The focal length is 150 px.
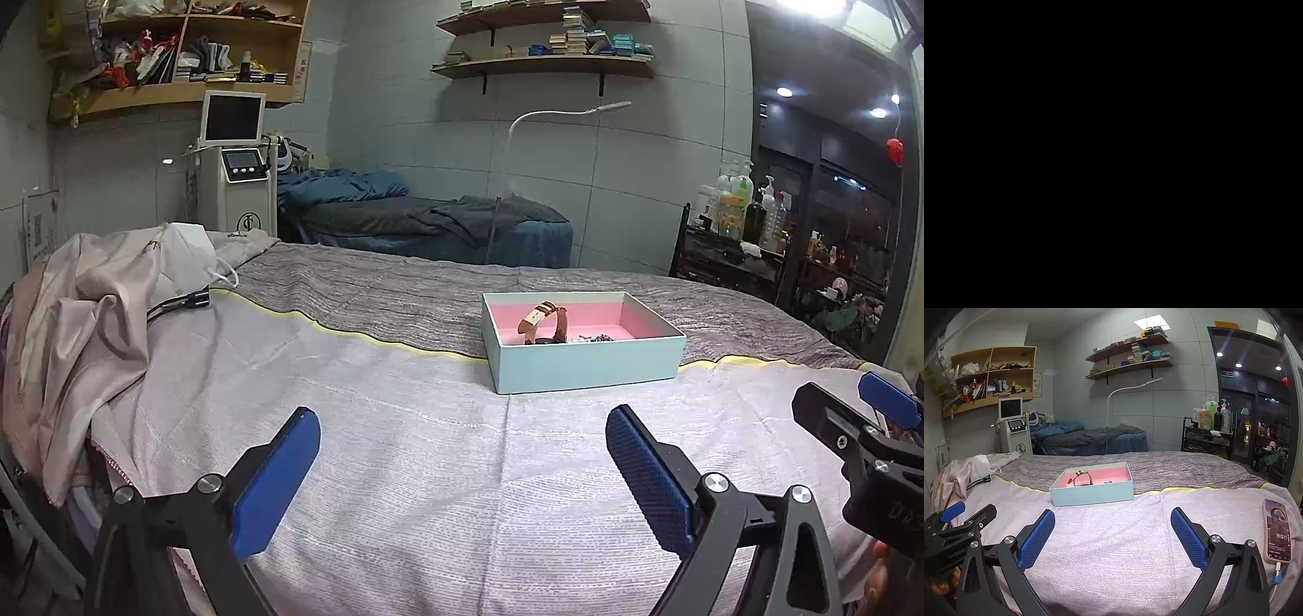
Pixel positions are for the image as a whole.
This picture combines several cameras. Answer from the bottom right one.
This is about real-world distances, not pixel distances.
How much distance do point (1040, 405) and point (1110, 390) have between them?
1725 mm

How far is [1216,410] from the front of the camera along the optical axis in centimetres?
77.7

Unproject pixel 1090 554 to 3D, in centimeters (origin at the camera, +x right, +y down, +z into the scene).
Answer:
(-3.3, 12.7, 18.3)

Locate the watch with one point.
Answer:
(1083, 479)

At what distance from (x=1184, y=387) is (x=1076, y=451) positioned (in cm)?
127.0

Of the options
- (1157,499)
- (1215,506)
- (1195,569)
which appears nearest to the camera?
(1195,569)

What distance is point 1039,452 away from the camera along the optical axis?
74.95 inches

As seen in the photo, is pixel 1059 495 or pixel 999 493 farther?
pixel 999 493

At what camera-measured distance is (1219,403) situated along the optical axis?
76.5 cm

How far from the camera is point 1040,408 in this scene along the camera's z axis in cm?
260.6

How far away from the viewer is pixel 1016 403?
145.1cm

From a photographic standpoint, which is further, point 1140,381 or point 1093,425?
point 1093,425

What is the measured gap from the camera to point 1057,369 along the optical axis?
8.056ft

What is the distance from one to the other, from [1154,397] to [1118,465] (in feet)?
4.340

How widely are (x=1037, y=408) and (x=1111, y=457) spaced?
2.703 m

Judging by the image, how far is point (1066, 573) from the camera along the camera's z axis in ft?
0.505

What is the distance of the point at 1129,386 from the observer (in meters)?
1.593

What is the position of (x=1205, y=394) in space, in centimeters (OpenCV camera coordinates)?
(89.0, -70.7, 107.5)
